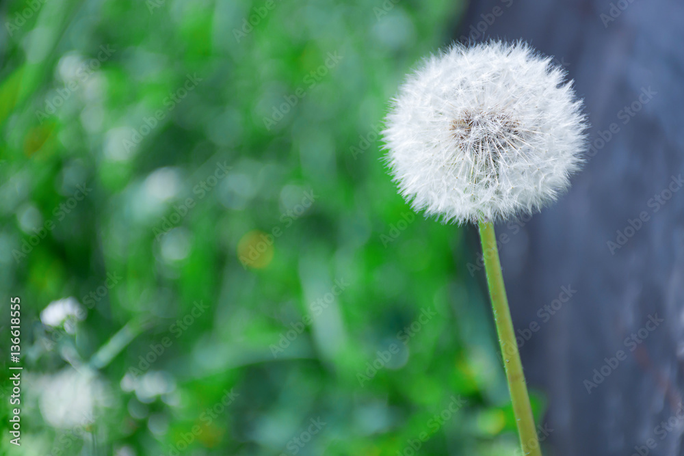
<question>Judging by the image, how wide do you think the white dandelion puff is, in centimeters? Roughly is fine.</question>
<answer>about 5 cm</answer>
